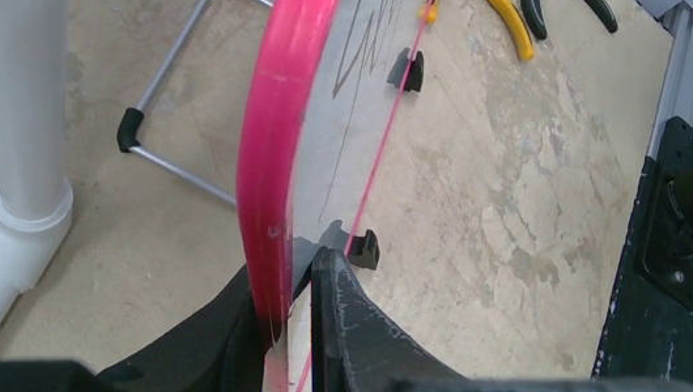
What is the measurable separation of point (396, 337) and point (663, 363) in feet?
1.485

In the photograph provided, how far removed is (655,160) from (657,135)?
36mm

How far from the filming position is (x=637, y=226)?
504 mm

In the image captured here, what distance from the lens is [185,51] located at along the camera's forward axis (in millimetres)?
359

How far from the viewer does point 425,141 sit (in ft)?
1.414

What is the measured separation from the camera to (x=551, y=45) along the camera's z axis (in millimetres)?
542

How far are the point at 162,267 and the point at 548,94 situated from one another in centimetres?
37.8

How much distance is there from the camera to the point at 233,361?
0.078m

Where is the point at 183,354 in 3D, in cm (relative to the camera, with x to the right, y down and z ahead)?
(-2.3, 2.2, 7.9)

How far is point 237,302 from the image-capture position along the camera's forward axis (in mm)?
103

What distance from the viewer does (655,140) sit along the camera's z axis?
564 millimetres

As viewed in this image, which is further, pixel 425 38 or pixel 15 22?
pixel 425 38

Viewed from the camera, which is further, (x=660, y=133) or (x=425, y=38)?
(x=660, y=133)

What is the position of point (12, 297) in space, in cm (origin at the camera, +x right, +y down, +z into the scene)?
(-15.7, 4.8, 26.0)

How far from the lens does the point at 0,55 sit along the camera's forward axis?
0.141 m

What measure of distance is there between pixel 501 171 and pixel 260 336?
0.380 metres

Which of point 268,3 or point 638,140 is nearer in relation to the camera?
point 268,3
